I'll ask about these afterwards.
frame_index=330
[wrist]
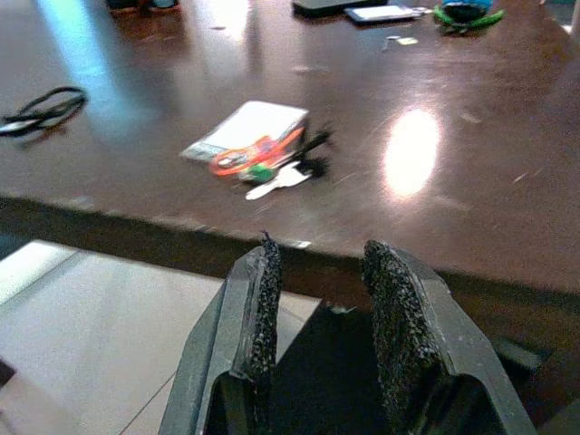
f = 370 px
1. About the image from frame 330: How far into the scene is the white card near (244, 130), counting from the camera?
29.7 centimeters
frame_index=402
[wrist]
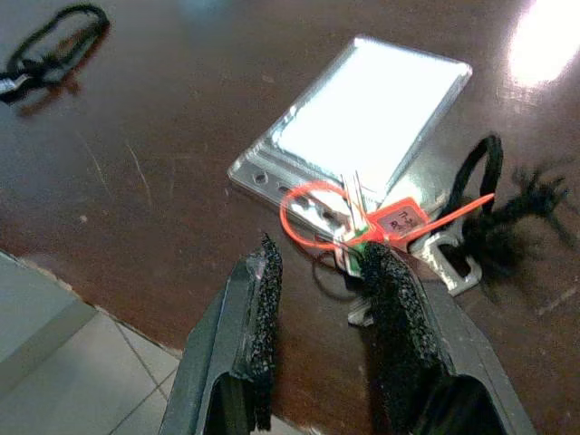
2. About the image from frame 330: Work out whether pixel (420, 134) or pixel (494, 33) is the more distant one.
pixel (494, 33)
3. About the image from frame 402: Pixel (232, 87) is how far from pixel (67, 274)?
11.1 centimeters
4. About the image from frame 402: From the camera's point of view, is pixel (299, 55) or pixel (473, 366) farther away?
pixel (299, 55)
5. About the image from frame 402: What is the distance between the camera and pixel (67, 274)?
14.5 centimeters
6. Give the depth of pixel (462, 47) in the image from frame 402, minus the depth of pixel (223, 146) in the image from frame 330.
-11.0 centimeters
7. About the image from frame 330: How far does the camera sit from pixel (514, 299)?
17.6 centimeters
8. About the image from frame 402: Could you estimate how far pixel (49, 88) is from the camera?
21.4 centimeters
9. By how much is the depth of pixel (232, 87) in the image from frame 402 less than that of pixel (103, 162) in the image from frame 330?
8.7 centimeters
